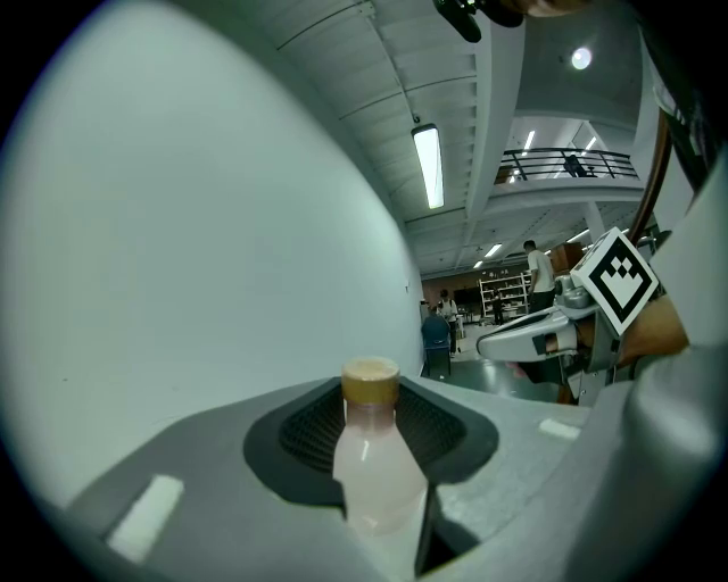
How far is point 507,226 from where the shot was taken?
302.1cm

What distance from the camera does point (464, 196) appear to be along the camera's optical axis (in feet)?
6.978

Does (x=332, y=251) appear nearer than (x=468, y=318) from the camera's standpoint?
Yes

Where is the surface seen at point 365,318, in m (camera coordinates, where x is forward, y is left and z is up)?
(0.904, 0.006, -0.144)

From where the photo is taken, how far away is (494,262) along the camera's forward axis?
3.849 meters

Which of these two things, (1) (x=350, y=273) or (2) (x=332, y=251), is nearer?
(2) (x=332, y=251)

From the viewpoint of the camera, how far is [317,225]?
0.651 metres

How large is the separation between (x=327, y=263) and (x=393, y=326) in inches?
32.63

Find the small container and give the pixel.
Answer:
[378,472]

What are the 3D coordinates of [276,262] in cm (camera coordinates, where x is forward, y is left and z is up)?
(44.8, 25.2, 8.4)

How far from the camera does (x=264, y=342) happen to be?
0.371 metres

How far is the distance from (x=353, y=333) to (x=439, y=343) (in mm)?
1899

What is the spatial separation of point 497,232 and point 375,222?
3.573 m

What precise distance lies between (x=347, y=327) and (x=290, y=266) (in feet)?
1.189

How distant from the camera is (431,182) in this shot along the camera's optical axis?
4.686ft

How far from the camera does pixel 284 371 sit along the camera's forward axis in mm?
404

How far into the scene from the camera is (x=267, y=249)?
42.3 centimetres

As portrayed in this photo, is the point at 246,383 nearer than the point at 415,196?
Yes
